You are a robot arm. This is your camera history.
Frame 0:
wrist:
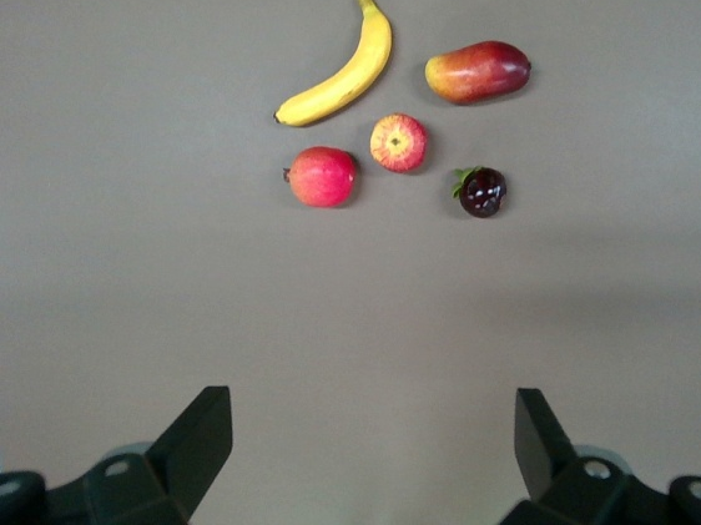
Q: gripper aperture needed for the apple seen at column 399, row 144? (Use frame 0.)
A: About 66 mm.
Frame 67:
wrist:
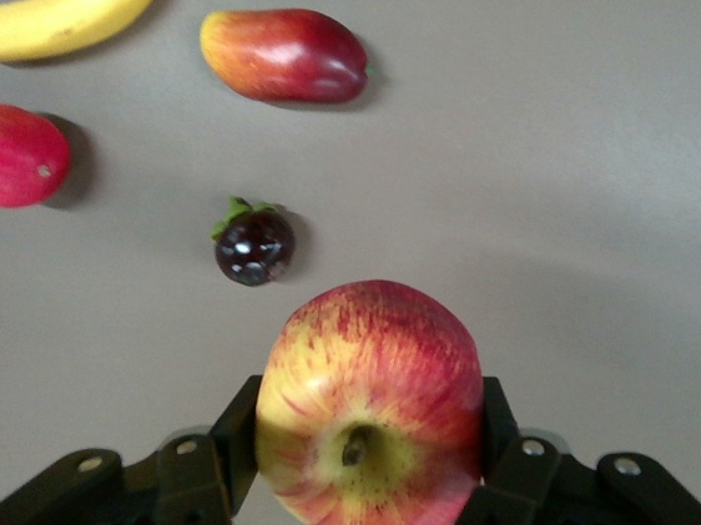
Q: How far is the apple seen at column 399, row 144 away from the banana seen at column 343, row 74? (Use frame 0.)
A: About 116 mm.
